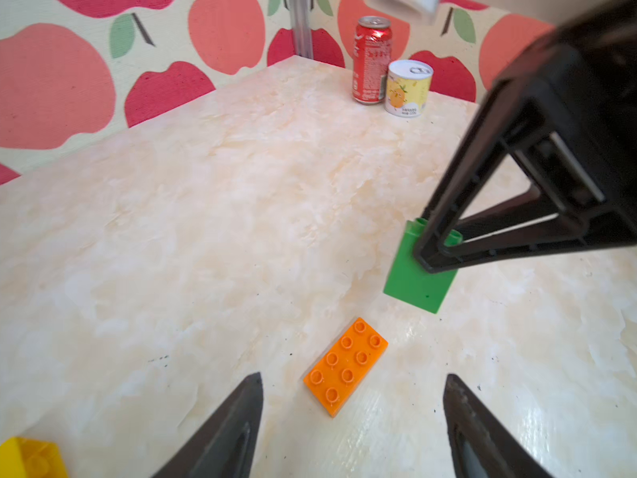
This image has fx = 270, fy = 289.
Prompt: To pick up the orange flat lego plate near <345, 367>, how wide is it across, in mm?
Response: 32 millimetres

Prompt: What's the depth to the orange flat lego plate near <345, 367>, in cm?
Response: 20.2 centimetres

